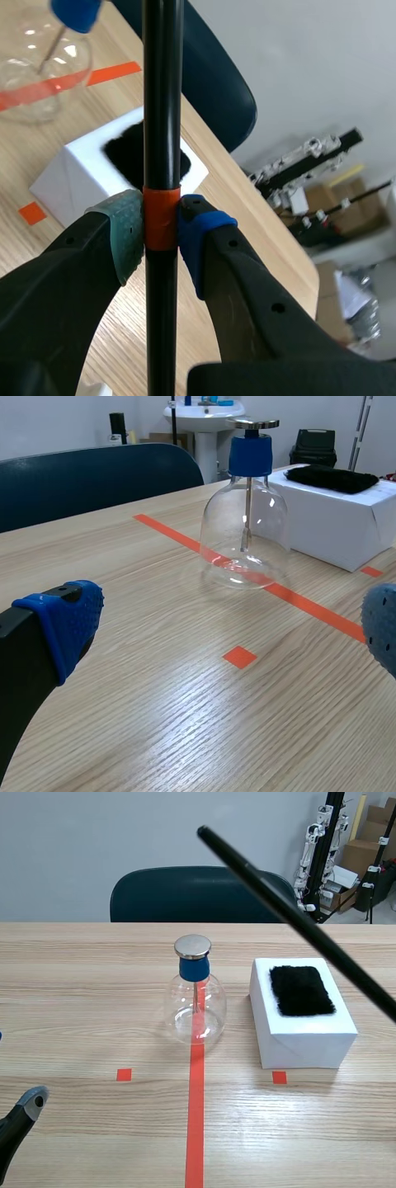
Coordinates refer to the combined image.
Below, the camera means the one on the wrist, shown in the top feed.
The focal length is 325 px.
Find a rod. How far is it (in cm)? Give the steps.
Position in the image: (163, 124)
Edge pixels: (143, 198), (179, 198)
Size in the image = 179 − 143 = 36 px
Real size ≈ 1.3 cm
Distance from the camera = focal length × real size ÷ size in the image = 325 × 1.3 ÷ 36 = 11.7 cm
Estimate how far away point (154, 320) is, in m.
0.125
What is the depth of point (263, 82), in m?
1.579
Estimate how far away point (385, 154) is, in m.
2.028
